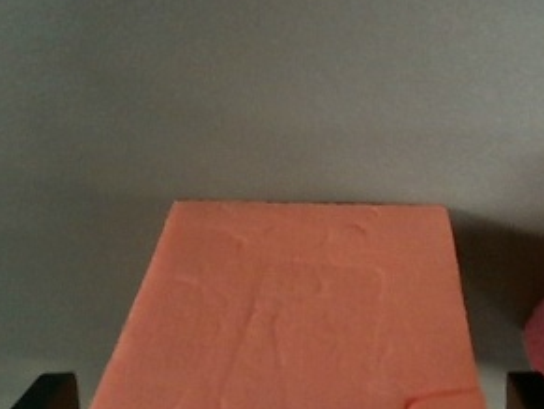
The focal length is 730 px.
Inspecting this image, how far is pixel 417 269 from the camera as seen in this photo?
0.14m

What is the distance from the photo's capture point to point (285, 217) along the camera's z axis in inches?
6.00

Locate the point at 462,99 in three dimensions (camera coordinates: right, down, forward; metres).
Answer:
(0.037, -0.021, 0.138)

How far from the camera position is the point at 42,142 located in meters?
0.15

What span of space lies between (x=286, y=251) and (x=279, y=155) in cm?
2.0

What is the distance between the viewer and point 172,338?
12.6 centimetres

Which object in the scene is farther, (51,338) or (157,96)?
(51,338)

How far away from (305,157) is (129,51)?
0.04 meters

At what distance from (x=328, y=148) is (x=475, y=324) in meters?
0.06

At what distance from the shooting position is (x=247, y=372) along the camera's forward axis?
0.12 meters

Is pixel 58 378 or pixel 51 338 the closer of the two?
pixel 58 378

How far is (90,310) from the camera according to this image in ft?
0.58

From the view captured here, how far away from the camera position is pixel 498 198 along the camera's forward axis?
5.92 inches

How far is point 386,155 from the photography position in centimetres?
14.7

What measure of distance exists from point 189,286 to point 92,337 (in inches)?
2.21

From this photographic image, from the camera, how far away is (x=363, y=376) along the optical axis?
11.8cm

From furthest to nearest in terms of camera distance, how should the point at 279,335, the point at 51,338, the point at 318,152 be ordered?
the point at 51,338
the point at 318,152
the point at 279,335

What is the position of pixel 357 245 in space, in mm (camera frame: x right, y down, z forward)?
(17, 8, 144)

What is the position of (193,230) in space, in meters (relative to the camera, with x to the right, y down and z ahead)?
(-0.015, 0.005, 0.150)

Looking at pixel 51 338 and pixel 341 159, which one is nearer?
pixel 341 159

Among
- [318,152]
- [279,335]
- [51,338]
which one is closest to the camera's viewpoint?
[279,335]

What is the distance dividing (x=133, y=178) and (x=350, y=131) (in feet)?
0.15

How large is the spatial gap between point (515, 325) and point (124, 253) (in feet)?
0.30
